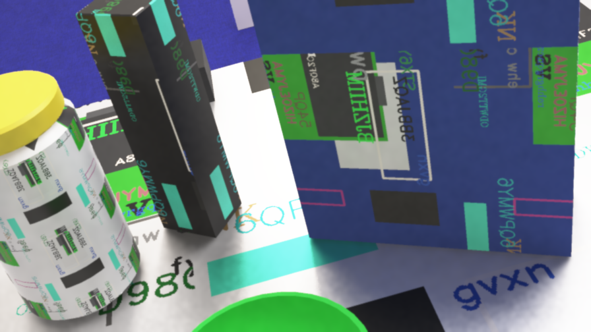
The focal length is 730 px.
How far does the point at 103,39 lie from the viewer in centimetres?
42.6

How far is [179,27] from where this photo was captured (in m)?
0.438

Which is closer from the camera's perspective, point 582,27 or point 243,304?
point 243,304

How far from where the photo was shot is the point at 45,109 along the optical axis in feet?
1.308

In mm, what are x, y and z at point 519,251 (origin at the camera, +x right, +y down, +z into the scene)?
(134, 51, 433)

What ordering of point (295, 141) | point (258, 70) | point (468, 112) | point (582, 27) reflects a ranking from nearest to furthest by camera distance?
point (468, 112) < point (295, 141) < point (582, 27) < point (258, 70)

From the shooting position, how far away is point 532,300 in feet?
1.329

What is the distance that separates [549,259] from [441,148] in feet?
0.317

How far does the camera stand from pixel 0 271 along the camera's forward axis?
522 mm

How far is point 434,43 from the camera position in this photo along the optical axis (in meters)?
0.364

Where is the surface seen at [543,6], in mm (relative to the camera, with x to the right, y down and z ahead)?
(114, -74, 335)

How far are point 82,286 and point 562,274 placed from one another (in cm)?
28.7

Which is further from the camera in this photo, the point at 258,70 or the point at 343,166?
the point at 258,70

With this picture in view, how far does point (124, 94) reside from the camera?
0.449 meters

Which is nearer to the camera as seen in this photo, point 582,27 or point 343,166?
point 343,166

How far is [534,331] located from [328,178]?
0.145 metres

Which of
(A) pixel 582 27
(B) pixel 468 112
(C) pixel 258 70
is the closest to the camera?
(B) pixel 468 112

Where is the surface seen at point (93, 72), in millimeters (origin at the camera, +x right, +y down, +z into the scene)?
(-778, -359, 2792)

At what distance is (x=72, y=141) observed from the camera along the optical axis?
0.416 metres

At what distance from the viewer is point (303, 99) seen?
0.412 m

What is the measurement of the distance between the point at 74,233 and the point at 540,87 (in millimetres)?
273

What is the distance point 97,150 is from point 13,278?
0.648ft

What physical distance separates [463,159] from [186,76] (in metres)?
0.175
